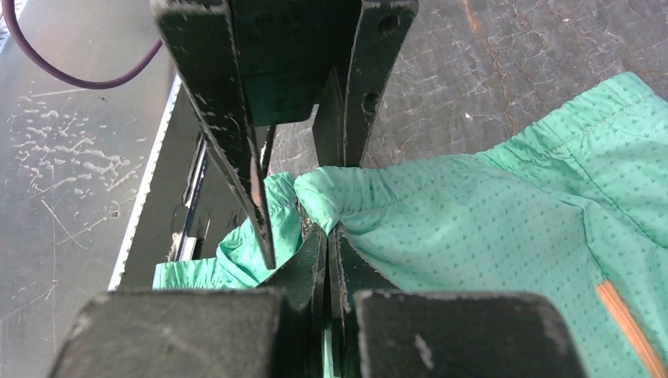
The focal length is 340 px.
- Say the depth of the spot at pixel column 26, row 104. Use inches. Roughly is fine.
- About 17 inches
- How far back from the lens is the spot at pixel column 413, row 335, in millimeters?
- About 31 millimeters
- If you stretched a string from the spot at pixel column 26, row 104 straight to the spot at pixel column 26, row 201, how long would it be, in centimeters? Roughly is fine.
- About 14 centimeters
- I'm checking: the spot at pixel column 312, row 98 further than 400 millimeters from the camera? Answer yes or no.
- No
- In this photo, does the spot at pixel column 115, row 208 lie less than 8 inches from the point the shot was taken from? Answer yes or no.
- No
